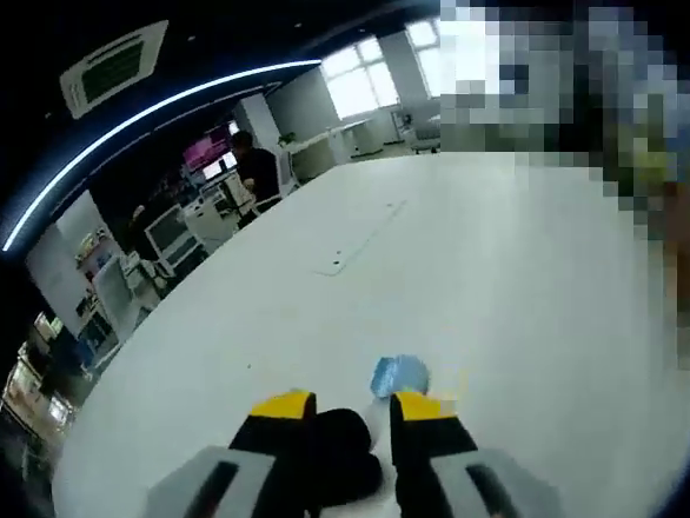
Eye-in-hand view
Relative to the table @ column 499, row 284, how far back does point column 324, row 90 sit (feet)?
Roughly 13.8 feet
What distance is there between point column 347, row 396 and the table @ column 499, row 284 (feet)?
Roughly 0.8 feet
What's the extra depth of point column 440, row 163 beyond point column 347, row 396 (feet)?
Roughly 1.7 feet
Depth reading at point column 524, row 196 (feet)?
Roughly 1.5 feet
Which one is closer to the lens, point column 236, row 118 or point column 238, row 84, in this image?
Point column 238, row 84
How far from point column 236, row 118 is point column 238, row 84 (feet)?
Roughly 4.9 feet
For this image, determine the depth of point column 191, row 244. (Unit: feet)
Roughly 7.0 feet
Tell me the distance between point column 324, row 90 and point column 191, row 244. (Unit: feet)
Roughly 14.3 feet
